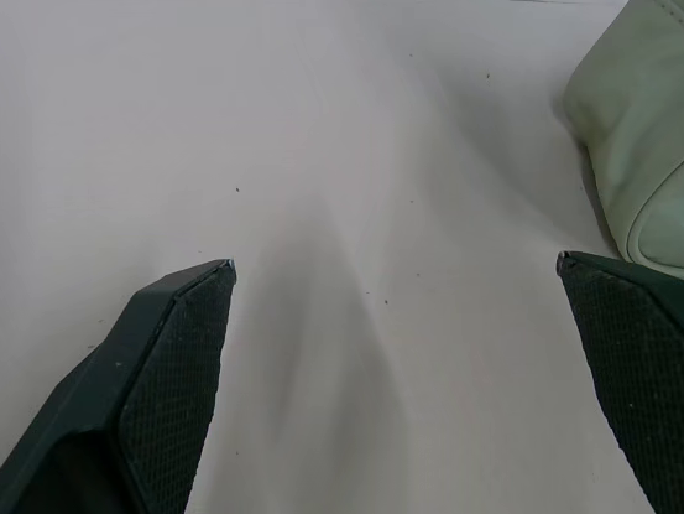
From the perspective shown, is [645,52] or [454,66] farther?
[454,66]

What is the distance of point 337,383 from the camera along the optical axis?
13.3 centimetres

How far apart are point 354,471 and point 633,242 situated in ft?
0.460

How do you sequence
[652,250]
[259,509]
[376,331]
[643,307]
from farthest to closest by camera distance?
[652,250]
[376,331]
[259,509]
[643,307]

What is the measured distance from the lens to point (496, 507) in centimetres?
11.9

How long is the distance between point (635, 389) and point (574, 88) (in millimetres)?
194

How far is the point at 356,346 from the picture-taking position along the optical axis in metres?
0.141

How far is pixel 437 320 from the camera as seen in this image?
153mm

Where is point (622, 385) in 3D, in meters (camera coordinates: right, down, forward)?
(0.045, 0.021, 0.077)

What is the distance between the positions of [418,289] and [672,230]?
102 mm

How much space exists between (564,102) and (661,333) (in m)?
0.203

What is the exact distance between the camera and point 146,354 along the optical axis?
6.6 cm

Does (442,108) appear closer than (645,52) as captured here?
No

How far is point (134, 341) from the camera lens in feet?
0.219

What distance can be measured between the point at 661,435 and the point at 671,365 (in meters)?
0.011

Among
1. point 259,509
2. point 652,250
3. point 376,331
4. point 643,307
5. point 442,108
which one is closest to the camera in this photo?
point 643,307

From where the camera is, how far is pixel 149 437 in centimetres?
6.3

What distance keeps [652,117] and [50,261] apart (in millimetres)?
212

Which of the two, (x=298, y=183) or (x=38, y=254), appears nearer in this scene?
(x=38, y=254)

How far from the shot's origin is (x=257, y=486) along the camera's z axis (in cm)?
11.6

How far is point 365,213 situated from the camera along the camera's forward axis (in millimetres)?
175

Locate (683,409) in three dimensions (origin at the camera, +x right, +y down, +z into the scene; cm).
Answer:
(4.6, 2.0, 6.3)

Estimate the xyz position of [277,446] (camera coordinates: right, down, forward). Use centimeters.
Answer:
(-1.6, 4.7, 12.2)
